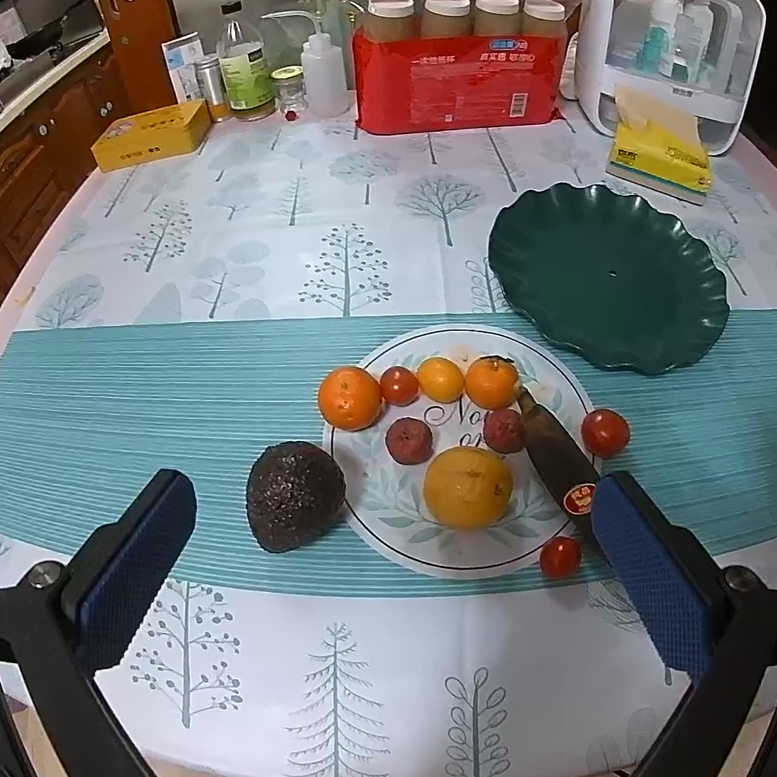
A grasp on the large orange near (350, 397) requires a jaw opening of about 4.4 centimetres.
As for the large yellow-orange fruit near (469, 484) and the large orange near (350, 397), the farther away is the large orange.
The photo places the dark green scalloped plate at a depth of 40.7 centimetres.
